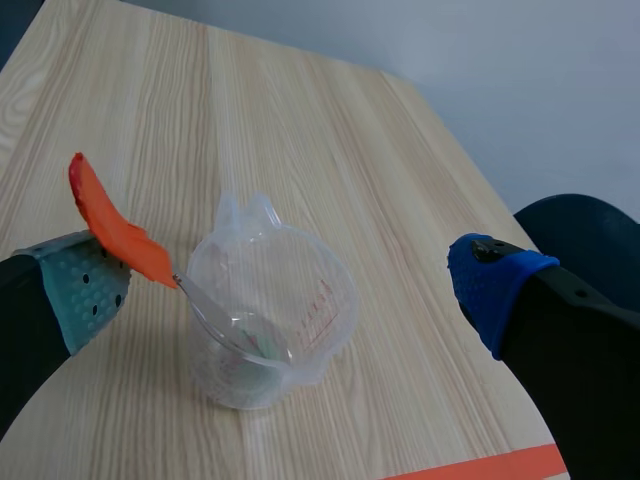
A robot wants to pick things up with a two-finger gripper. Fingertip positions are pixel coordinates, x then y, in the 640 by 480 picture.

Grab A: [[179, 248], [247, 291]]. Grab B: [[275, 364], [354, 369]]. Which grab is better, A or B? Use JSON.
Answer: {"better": "A", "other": "off_balance"}

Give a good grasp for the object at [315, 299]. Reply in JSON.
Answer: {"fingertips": [[179, 251], [255, 285]]}

